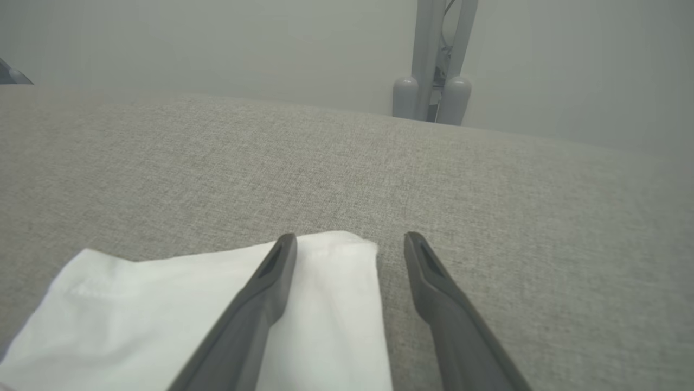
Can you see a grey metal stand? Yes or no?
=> yes
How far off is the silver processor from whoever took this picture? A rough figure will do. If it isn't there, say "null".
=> null
